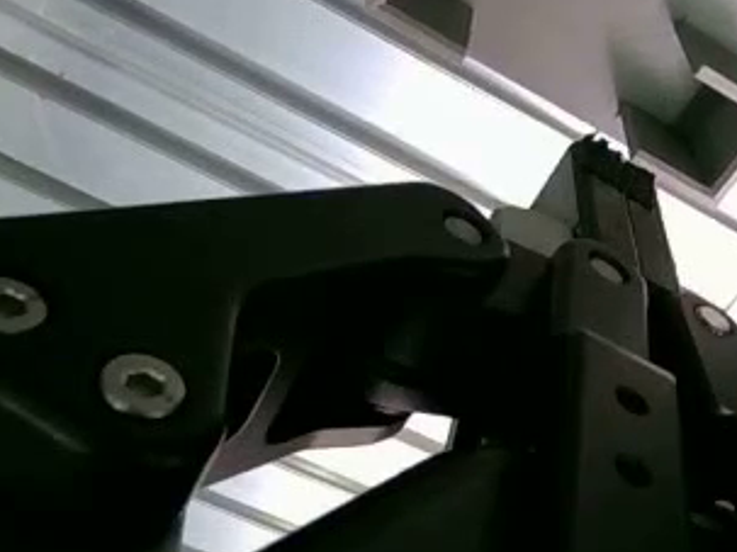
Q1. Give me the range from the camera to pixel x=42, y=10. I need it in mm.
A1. I'd estimate 335 mm.

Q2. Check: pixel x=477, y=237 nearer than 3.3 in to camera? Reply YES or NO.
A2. NO

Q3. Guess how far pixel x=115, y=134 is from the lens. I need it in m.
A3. Estimated at 0.357 m.

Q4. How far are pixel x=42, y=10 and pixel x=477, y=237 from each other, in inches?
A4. Somewhere around 10.2 in.

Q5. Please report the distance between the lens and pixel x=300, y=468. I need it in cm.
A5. About 44.6 cm.

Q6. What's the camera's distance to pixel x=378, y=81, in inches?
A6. Roughly 13.1 in from the viewpoint.

